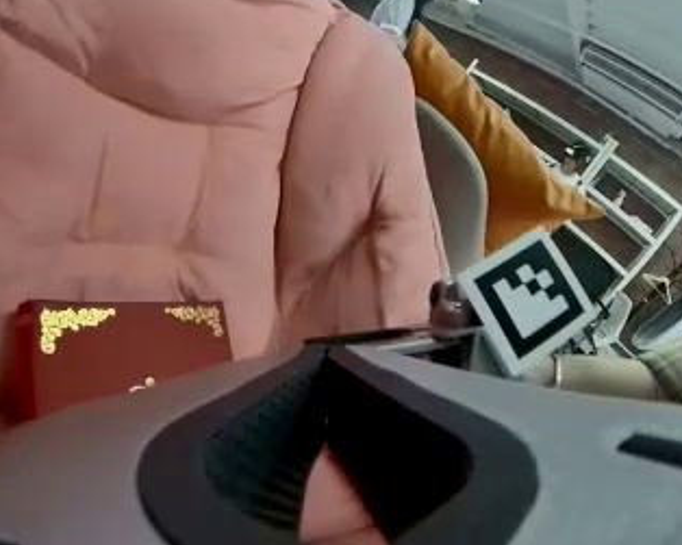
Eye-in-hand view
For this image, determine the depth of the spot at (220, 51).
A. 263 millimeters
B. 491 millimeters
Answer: A
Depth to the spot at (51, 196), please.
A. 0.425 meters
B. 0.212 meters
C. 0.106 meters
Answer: B
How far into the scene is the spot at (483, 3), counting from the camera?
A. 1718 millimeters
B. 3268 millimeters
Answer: B
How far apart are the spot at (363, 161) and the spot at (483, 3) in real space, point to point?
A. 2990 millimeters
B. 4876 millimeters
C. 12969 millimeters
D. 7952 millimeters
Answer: B
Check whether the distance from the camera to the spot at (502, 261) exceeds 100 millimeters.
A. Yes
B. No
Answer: A
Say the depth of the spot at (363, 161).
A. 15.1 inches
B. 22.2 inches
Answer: A
